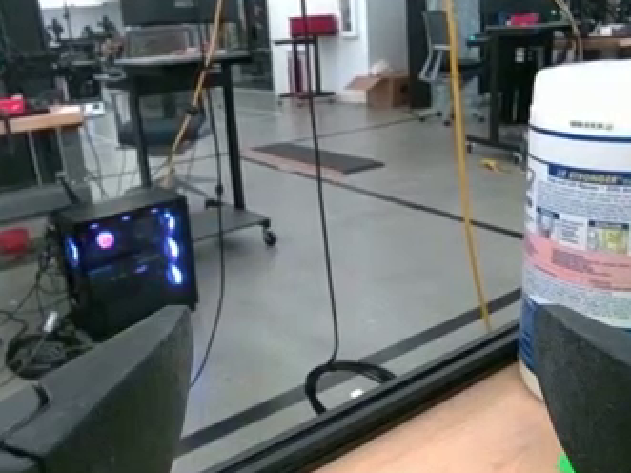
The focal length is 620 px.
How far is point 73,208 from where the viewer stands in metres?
1.90

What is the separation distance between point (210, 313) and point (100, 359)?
2057mm

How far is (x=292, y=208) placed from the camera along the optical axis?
3097 mm

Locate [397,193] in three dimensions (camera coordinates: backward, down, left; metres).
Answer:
(-3.125, -0.218, -0.411)

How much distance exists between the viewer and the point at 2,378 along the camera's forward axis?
1802 millimetres

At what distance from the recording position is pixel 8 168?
218.0 centimetres

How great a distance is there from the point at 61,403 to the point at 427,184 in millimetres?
3263

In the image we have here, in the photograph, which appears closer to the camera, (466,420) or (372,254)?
(466,420)

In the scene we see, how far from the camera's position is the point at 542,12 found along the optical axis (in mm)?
3798

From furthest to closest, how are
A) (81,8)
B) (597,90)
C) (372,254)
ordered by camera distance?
(81,8), (372,254), (597,90)

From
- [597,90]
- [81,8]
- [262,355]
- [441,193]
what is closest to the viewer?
[597,90]

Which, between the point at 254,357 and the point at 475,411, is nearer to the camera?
the point at 475,411

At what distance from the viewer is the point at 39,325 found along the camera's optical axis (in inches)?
82.42

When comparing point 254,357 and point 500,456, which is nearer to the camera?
point 500,456

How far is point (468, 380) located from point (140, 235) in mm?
1660

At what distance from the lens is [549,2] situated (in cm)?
380.0

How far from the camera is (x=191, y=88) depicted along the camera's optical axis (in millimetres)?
2357

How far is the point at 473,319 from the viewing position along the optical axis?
1917 millimetres

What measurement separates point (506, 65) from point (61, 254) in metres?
2.86

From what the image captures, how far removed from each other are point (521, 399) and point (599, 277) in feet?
0.35

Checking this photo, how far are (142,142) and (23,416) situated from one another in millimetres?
2540

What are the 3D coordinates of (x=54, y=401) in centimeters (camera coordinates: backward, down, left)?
(-7.0, 1.9, 3.0)

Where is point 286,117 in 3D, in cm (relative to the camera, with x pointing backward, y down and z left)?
(-494.6, -96.1, 23.3)
